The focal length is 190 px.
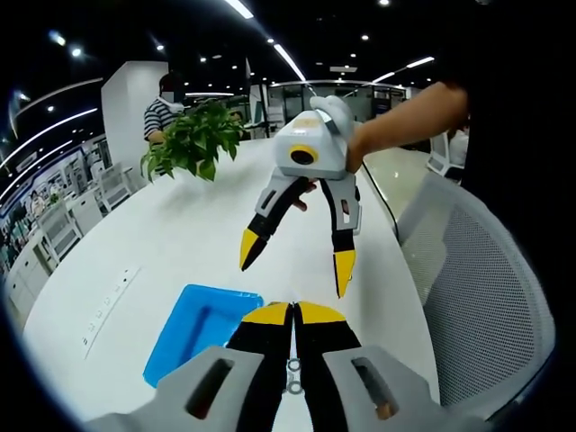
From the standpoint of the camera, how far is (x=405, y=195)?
2177 mm

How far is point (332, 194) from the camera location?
0.670 ft

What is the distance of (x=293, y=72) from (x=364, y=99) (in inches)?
91.78

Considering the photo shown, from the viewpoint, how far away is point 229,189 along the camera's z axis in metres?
0.677

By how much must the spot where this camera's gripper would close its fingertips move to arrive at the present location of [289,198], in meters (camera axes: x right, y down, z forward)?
(-0.007, -0.081, 0.112)

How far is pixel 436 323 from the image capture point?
0.659 ft

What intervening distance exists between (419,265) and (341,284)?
0.236 metres

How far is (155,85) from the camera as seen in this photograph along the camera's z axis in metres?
1.989

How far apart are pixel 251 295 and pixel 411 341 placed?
232mm

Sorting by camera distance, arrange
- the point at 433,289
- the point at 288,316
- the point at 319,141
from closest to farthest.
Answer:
the point at 288,316 < the point at 319,141 < the point at 433,289

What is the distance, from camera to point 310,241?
1.281ft

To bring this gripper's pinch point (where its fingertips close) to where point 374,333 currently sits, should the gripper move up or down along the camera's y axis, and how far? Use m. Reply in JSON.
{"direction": "down", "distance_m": 0.100}

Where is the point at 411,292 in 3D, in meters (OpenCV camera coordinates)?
(0.197, 0.124, 0.250)

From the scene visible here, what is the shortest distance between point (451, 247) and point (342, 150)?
0.259 m

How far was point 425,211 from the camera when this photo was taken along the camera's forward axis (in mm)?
325

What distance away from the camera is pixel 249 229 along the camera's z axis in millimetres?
224

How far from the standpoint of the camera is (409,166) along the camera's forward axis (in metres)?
3.200

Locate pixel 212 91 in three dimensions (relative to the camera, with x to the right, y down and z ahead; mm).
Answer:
(-2229, -3550, 4158)

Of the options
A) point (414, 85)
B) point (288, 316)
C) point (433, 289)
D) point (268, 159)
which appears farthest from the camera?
point (414, 85)

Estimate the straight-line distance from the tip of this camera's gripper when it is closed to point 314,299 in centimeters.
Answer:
17.2

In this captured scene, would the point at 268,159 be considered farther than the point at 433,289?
Yes

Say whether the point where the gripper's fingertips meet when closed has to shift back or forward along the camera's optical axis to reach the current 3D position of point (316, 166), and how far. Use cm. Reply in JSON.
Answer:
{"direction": "forward", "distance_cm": 7.4}

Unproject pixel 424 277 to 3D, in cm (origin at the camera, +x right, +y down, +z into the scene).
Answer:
(24.5, 11.2, 27.8)

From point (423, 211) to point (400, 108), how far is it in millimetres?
220

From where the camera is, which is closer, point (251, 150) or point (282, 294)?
point (282, 294)

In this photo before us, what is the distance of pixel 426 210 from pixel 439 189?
0.054 meters

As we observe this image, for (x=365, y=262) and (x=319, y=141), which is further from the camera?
(x=365, y=262)
